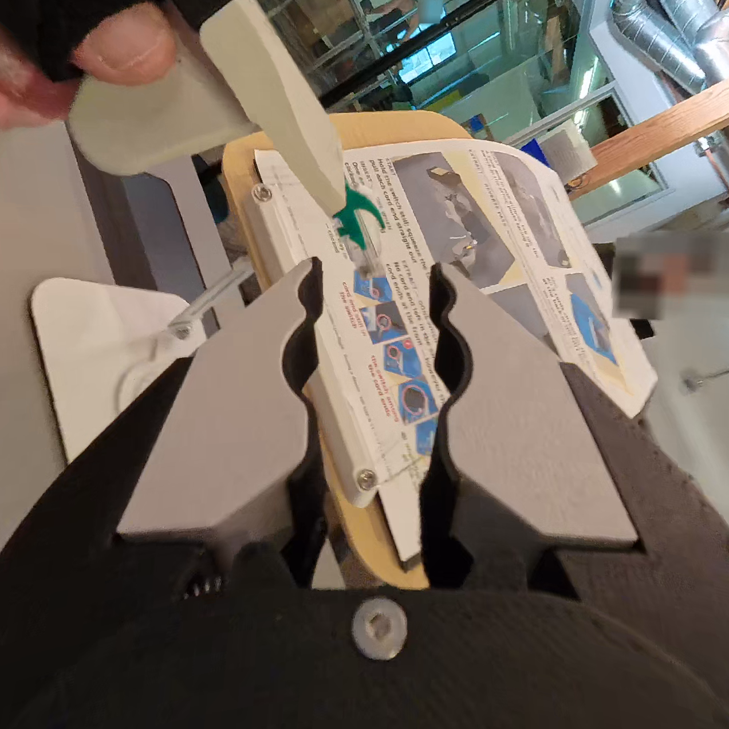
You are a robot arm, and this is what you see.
**What's the as-the-crow-flies distance from point (505, 412) to point (456, 354) in inches?**
0.9 in

**depth of point (123, 345) relative to point (322, 344), how much more
Measure in inches.**
3.9 in

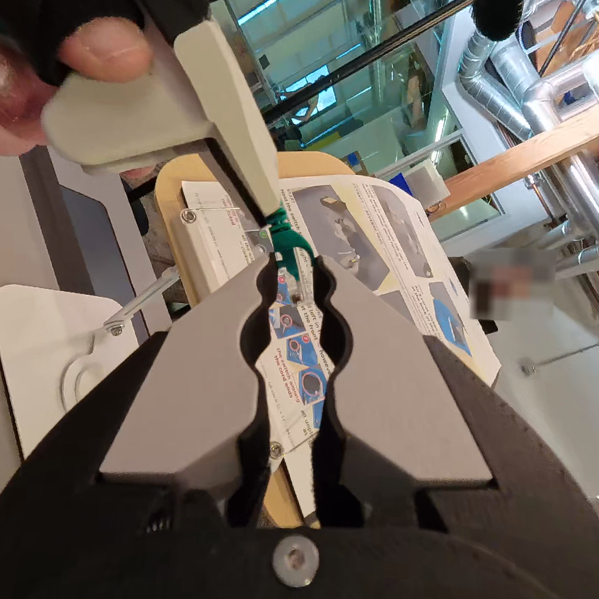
**What's the as-the-crow-flies distance from point (231, 524) to point (565, 345) in inches?**
185.8 in

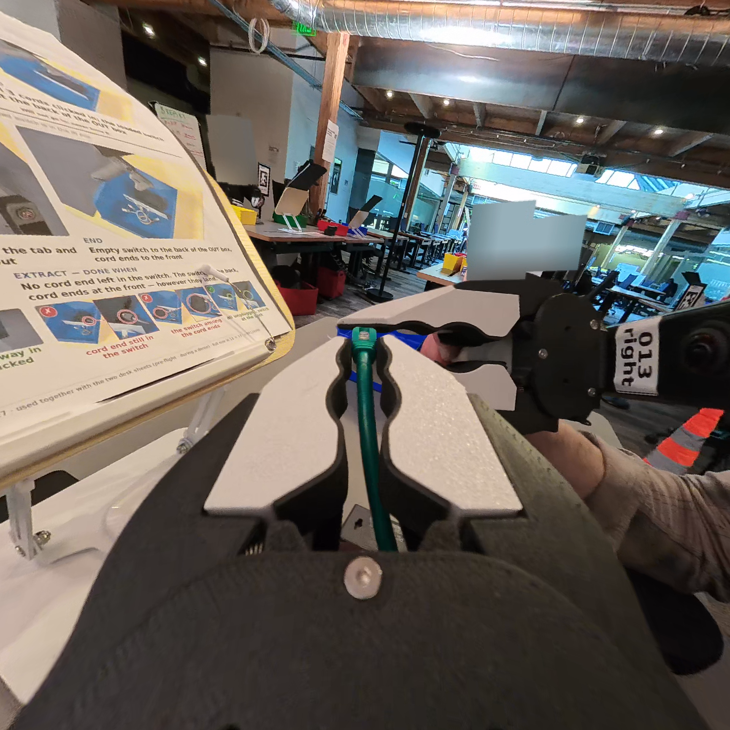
**What's the as-the-crow-flies distance from point (411, 83) to point (162, 237) in inches?**
188.6 in

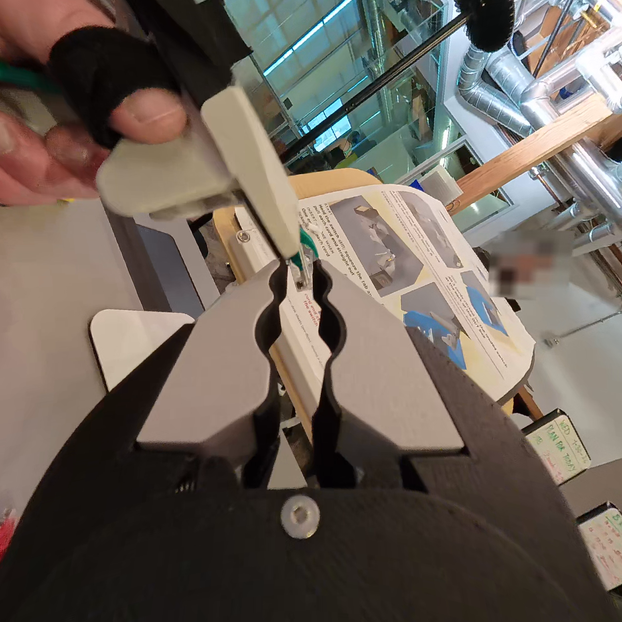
**What's the as-the-crow-flies distance from point (197, 544) to point (5, 468) in inches?**
10.2 in

